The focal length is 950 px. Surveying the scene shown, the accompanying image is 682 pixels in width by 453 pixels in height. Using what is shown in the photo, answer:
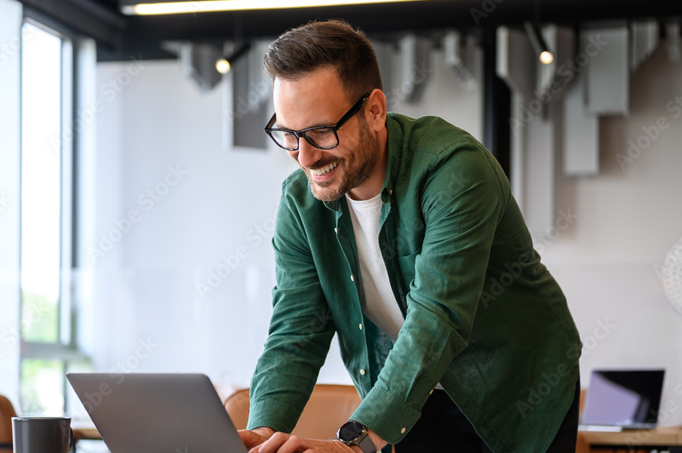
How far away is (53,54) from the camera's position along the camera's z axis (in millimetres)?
6331

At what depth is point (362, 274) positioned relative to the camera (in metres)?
1.89

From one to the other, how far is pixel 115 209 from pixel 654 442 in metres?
4.32

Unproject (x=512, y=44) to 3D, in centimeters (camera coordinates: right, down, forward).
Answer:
(103, -109, 571)

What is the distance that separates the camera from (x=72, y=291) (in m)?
6.37

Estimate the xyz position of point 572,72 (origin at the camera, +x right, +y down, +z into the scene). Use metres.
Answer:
(1.43, -0.95, 5.92)

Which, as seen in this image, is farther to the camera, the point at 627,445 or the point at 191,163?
the point at 191,163

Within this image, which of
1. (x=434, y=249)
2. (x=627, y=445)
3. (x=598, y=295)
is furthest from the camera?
(x=598, y=295)

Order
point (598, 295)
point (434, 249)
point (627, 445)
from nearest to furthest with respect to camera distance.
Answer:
point (434, 249)
point (627, 445)
point (598, 295)

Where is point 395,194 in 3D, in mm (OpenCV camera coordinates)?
(102, -60, 1779)

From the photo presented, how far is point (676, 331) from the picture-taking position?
5827mm

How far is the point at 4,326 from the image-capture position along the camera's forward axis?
5822 mm

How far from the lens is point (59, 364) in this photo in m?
6.20

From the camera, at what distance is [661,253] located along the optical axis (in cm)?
593

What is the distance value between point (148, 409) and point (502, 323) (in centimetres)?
75

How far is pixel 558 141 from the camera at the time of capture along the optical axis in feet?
20.0

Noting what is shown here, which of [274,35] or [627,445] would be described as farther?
[274,35]

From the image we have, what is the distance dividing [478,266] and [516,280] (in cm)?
25

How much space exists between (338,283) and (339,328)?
99 millimetres

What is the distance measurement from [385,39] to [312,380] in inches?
181

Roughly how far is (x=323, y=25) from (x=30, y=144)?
4761 millimetres

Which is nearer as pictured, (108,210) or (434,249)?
(434,249)

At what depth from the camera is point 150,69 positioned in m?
6.68
